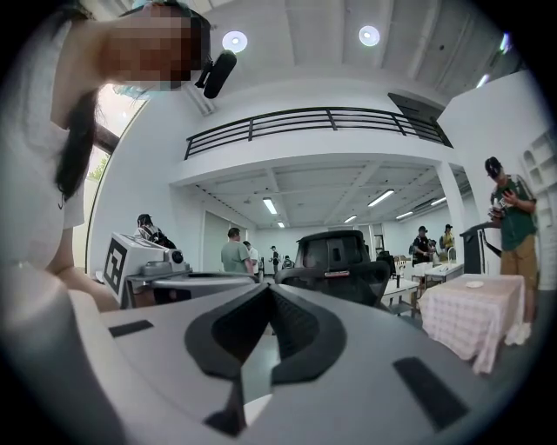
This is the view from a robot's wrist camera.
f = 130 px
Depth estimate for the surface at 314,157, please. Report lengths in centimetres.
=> Approximately 167.1 centimetres.
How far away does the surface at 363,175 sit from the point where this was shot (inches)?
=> Somewhere near 84.6 inches.
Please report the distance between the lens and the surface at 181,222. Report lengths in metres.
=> 2.369 metres, roughly.
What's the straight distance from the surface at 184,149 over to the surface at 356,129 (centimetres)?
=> approx 344.2 centimetres
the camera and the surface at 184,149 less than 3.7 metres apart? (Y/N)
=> Y
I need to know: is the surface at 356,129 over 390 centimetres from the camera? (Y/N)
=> N
